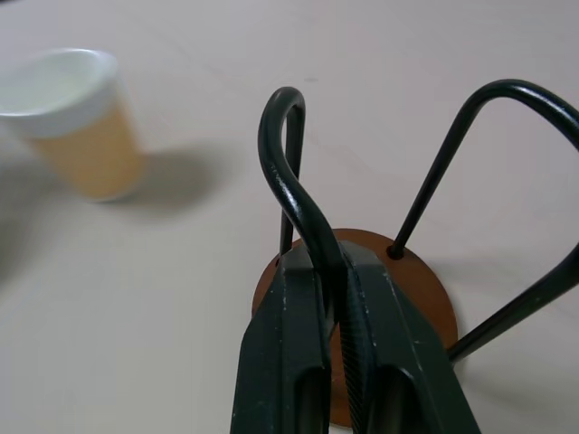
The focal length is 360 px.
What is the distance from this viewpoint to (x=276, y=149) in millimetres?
77

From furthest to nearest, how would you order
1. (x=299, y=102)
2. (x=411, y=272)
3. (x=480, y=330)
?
(x=411, y=272)
(x=480, y=330)
(x=299, y=102)

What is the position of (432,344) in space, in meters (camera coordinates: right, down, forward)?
(0.026, 0.022, 0.062)

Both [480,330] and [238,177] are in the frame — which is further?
[238,177]

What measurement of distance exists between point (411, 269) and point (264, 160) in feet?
0.507

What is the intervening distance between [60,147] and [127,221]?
2.45 inches

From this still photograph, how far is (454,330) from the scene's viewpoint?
0.179 metres

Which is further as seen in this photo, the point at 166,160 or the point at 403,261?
the point at 166,160

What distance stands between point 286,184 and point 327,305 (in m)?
0.027

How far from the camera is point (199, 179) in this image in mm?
270

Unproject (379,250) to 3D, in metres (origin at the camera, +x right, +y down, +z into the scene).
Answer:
(0.056, 0.019, 0.211)

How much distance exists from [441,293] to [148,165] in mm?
229

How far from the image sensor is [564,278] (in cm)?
8.3

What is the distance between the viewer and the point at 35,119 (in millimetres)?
202

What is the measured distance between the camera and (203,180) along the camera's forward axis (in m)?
0.269

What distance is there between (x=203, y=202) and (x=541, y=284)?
0.693ft

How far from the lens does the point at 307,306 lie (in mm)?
66

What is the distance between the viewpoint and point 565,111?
83mm

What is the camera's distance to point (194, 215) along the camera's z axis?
249 mm

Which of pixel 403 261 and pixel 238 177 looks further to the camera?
pixel 238 177

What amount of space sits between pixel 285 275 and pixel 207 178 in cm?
21.0

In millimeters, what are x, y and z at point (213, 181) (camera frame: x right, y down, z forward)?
(-53, -27, 268)

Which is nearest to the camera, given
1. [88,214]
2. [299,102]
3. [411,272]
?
[299,102]
